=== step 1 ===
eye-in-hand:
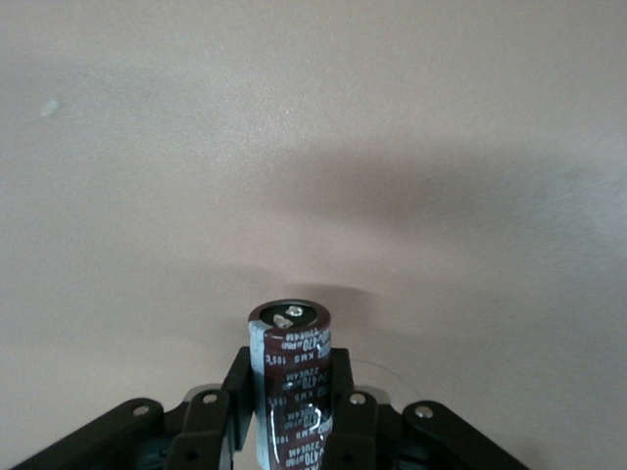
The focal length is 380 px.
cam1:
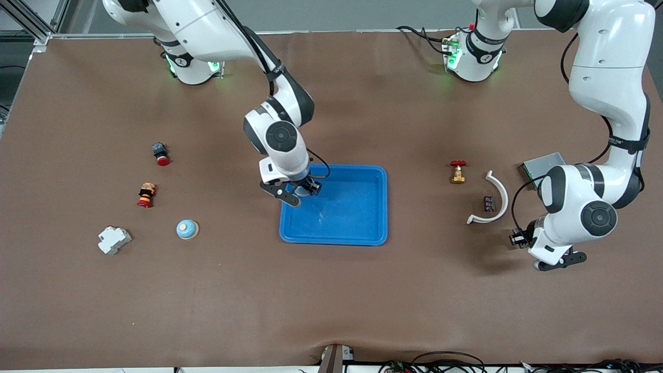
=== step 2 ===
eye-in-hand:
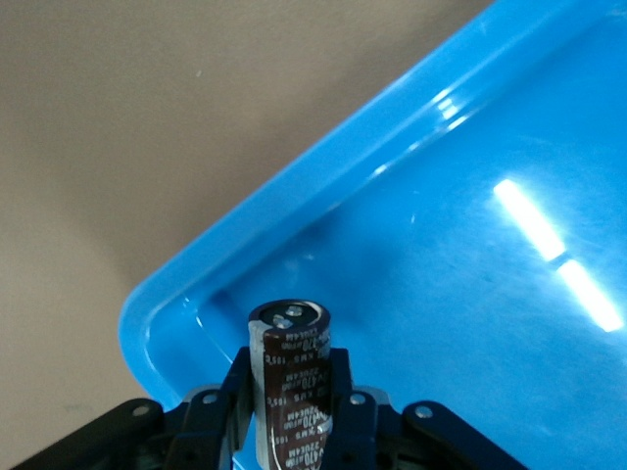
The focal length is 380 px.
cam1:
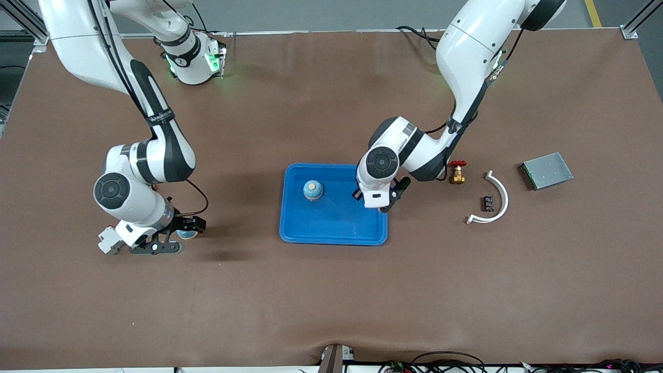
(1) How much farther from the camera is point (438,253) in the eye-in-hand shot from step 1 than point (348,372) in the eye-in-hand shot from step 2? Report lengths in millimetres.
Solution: 33mm
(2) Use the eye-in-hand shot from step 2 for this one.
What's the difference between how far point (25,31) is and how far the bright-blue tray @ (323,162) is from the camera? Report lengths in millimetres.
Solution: 39mm
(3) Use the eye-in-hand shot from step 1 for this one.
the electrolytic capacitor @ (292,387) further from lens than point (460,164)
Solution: no
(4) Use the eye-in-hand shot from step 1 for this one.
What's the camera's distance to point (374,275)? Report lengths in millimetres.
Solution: 177mm
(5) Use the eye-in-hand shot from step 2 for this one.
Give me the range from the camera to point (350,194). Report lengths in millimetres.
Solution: 152mm
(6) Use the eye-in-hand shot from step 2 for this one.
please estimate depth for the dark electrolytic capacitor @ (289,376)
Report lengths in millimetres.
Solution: 127mm
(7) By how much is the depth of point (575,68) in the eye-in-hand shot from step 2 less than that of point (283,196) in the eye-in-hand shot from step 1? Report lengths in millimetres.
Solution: 44mm
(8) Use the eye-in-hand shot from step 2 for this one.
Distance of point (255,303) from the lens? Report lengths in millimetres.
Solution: 178mm
